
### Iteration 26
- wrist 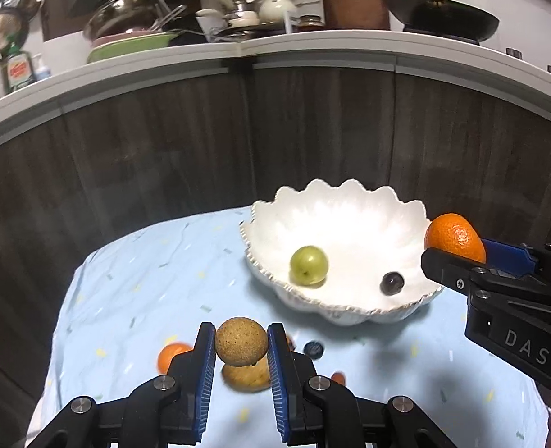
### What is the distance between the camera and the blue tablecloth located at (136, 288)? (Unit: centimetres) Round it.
35 centimetres

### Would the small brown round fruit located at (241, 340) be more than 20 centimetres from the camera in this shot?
No


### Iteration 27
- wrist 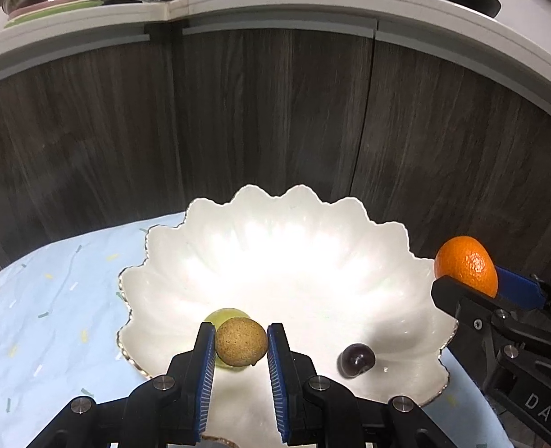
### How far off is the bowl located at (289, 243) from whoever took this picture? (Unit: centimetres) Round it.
32 centimetres

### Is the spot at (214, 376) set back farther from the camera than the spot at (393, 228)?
No

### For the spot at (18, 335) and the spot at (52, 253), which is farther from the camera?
The spot at (52, 253)

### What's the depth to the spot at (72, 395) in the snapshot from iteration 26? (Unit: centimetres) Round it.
20 centimetres

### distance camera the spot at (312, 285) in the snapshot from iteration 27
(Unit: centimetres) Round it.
29 centimetres


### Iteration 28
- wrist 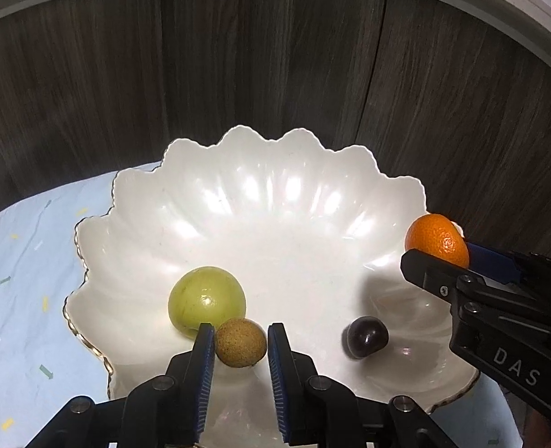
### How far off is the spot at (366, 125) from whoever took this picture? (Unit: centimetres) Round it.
34 centimetres

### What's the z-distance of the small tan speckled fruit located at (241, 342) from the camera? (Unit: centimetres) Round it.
10 centimetres

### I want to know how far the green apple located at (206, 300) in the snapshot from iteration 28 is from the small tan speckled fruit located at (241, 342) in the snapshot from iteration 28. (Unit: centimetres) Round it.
5 centimetres

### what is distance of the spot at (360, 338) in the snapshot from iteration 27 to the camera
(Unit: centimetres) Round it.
24 centimetres

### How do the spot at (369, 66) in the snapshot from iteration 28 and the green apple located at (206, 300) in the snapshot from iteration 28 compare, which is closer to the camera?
The green apple located at (206, 300) in the snapshot from iteration 28

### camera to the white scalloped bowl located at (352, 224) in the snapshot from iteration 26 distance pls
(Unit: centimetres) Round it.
44 centimetres

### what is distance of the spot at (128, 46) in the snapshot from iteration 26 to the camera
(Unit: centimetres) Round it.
61 centimetres

